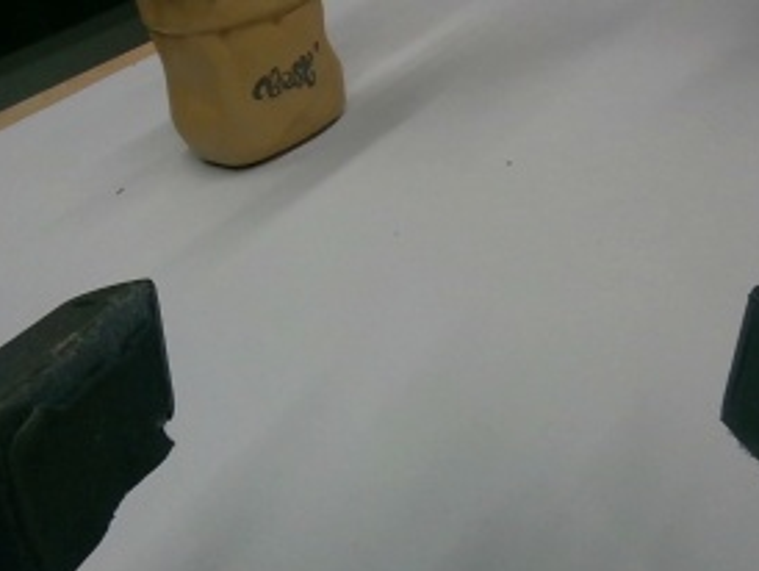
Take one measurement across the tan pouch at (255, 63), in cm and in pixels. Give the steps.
True span: about 7.2 cm
Endpoints: (169, 90), (325, 42)
Span in pixels = sqrt((325 - 169)^2 + (90 - 42)^2) = 163 px
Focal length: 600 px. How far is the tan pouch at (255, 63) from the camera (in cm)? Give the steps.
Distance = focal length * true span / span in pixels = 600 * 7.2 / 163 = 26.5 cm
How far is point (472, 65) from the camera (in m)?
0.325
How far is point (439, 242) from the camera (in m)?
0.218
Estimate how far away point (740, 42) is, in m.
0.297
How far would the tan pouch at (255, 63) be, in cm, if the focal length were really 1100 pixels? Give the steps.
Distance = focal length * true span / span in pixels = 1100 * 7.2 / 163 = 48.6 cm
